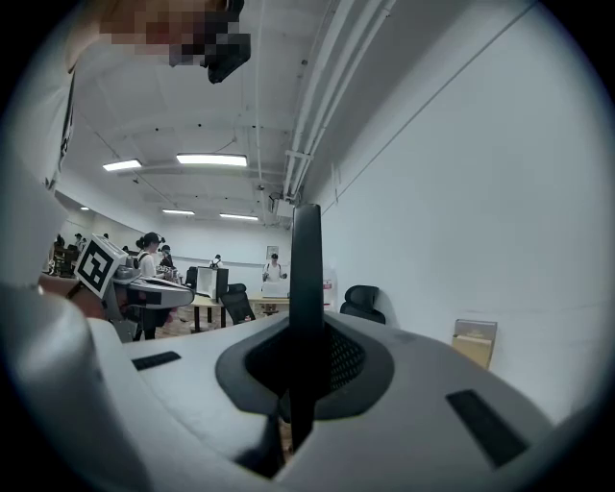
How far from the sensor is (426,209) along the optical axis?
2.048ft

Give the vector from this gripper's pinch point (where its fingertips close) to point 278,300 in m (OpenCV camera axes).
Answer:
(-0.544, 1.015, 2.401)

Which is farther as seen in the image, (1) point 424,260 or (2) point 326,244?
(2) point 326,244

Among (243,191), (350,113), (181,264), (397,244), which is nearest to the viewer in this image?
(397,244)

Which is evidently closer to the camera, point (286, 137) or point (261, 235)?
point (286, 137)

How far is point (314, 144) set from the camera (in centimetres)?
161.5

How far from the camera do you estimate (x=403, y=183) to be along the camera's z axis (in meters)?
0.774

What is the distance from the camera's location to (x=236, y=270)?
17.970 feet

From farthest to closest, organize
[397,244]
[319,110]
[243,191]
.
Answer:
[243,191] → [319,110] → [397,244]

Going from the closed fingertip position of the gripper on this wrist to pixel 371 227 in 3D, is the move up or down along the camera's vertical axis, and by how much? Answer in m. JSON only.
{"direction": "up", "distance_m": 0.169}

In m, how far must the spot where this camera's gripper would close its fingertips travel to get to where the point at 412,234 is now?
0.849

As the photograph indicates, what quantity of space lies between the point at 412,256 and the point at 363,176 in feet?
2.798

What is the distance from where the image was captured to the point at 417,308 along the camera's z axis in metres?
0.621

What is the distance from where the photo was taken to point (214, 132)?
2.133m

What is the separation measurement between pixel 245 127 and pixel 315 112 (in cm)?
172.2

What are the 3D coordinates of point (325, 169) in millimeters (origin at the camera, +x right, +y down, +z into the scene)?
(281, -1204, 2259)

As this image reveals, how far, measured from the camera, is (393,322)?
0.766 m

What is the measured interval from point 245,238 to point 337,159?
16.550 feet

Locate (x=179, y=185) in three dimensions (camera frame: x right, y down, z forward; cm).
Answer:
(-405.5, -175.6, 348.9)

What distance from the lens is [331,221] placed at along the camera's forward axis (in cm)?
194.5

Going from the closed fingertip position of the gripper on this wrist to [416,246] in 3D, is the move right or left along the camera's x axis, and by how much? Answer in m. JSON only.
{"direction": "right", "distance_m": 0.594}

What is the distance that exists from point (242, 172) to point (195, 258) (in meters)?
4.276

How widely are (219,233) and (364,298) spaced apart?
6.075 m

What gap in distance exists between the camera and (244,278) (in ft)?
18.114

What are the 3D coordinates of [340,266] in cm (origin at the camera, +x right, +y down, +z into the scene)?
(35.9, 27.7, 157.8)

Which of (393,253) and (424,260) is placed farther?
(393,253)

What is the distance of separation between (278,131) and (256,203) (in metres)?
2.817
